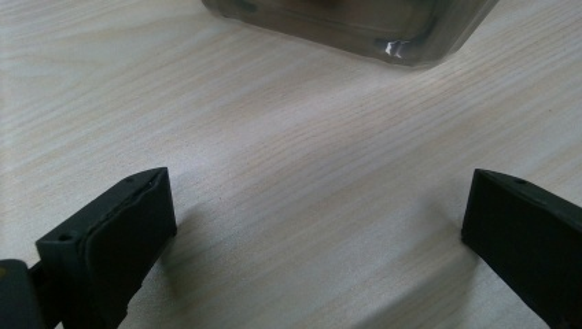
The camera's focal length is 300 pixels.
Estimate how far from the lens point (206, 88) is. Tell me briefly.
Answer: Point (206, 88) sits 128 mm from the camera.
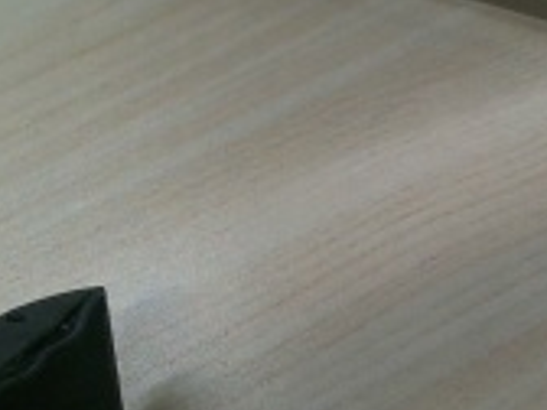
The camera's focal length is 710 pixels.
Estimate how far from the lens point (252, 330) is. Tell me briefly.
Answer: Point (252, 330) sits 111 mm from the camera.
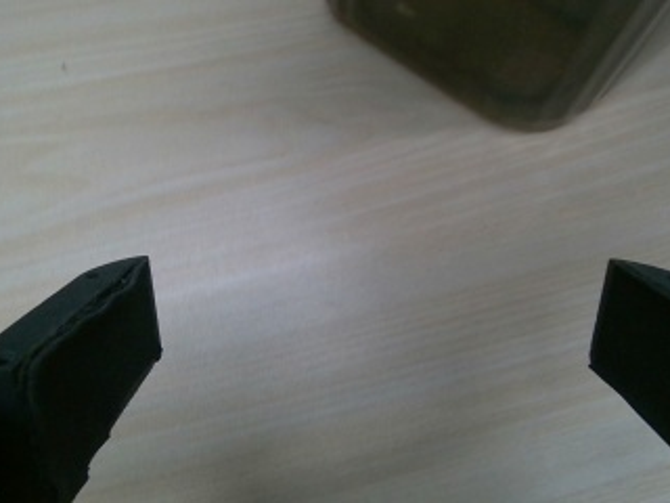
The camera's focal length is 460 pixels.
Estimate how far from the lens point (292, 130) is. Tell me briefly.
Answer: Point (292, 130) sits 175 mm from the camera.
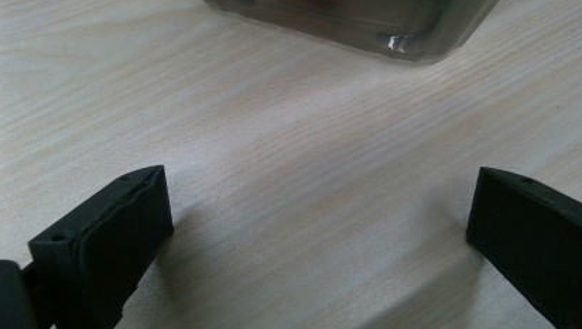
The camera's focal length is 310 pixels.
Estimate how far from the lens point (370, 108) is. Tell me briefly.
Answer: Point (370, 108) sits 123 mm from the camera.
